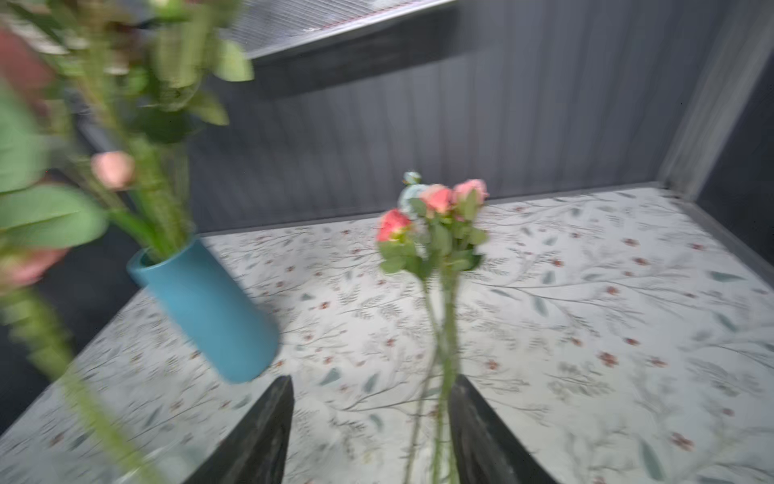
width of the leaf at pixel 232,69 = 37 millimeters.
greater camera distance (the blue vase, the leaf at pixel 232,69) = The blue vase.
